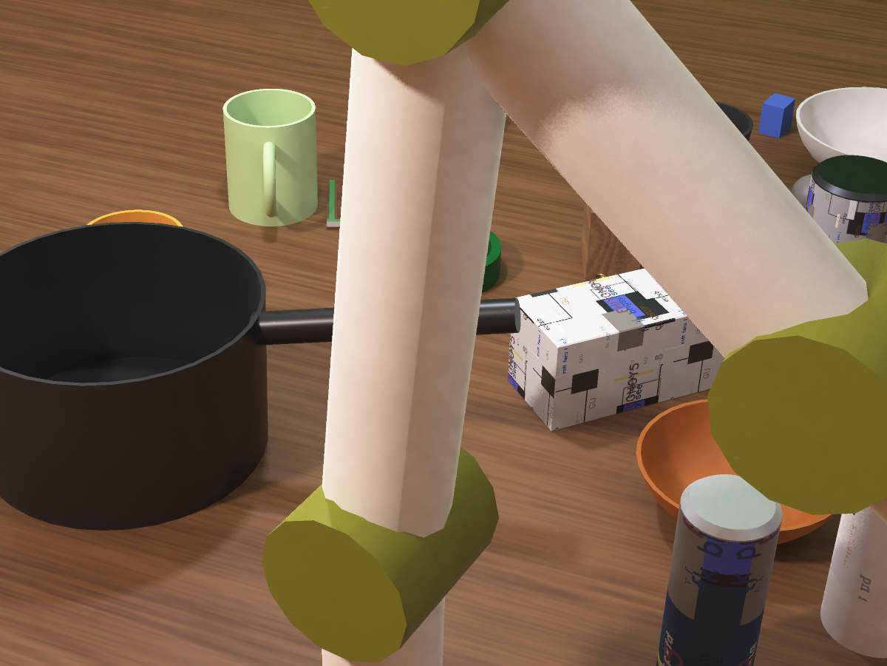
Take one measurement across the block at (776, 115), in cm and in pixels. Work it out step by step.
Physical span: about 4.1 cm
Edge pixels: (773, 136), (780, 94)
Apparent span = sqrt((780 - 773)^2 + (136 - 94)^2) = 43 px
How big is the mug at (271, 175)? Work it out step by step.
Physical span: about 12.2 cm
Edge pixels: (268, 88), (273, 225)
Apparent span = sqrt((273 - 268)^2 + (225 - 88)^2) = 137 px
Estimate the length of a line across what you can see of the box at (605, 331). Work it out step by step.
Physical span: about 9.7 cm
Edge pixels: (592, 280), (627, 410)
Apparent span = sqrt((627 - 592)^2 + (410 - 280)^2) = 135 px
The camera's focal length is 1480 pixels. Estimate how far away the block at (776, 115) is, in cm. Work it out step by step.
Distance = focal length * physical span / apparent span = 1480 * 4.1 / 43 = 141.1 cm
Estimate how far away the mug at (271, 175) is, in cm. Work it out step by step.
Distance = focal length * physical span / apparent span = 1480 * 12.2 / 137 = 131.8 cm
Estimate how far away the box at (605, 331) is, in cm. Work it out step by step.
Distance = focal length * physical span / apparent span = 1480 * 9.7 / 135 = 106.3 cm
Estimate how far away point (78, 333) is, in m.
1.077
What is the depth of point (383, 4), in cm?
49.5
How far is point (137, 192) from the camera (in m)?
1.327
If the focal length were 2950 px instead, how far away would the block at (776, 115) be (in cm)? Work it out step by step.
Distance = focal length * physical span / apparent span = 2950 * 4.1 / 43 = 281.3 cm
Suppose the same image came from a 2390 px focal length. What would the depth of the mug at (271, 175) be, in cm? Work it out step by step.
Distance = focal length * physical span / apparent span = 2390 * 12.2 / 137 = 212.8 cm
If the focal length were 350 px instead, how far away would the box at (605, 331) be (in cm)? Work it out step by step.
Distance = focal length * physical span / apparent span = 350 * 9.7 / 135 = 25.1 cm
